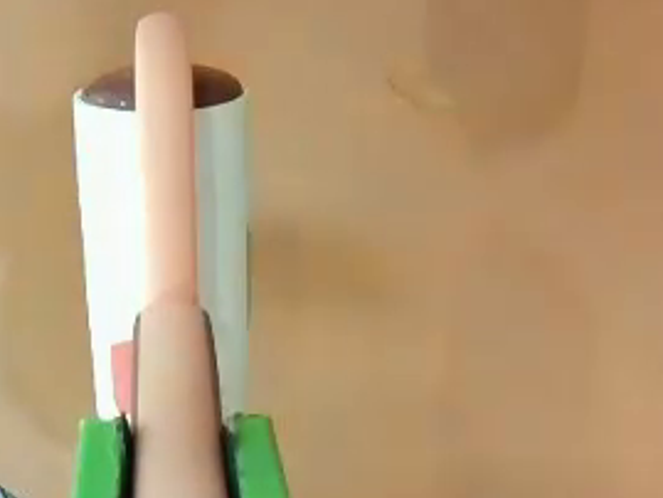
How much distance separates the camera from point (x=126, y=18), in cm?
42.5 cm
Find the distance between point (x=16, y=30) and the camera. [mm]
490 mm
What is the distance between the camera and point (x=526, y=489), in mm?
358 mm
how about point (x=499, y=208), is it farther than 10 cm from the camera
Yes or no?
yes
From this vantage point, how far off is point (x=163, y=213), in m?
0.165 m
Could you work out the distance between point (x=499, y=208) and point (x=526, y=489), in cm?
11.9 cm
